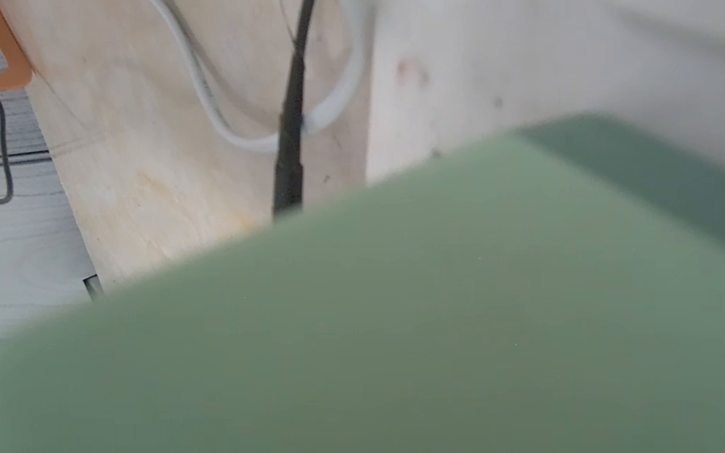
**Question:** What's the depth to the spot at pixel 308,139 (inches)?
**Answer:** Around 4.9 inches.

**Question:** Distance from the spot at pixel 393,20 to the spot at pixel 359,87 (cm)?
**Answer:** My estimate is 1.8 centimeters.

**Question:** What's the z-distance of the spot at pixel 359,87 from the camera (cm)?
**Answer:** Maybe 9.9 centimeters.

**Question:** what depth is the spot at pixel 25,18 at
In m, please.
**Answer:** Roughly 0.327 meters from the viewpoint.

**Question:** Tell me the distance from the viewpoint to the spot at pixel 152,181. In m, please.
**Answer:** About 0.255 meters.

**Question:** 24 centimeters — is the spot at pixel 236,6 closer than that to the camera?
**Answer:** Yep

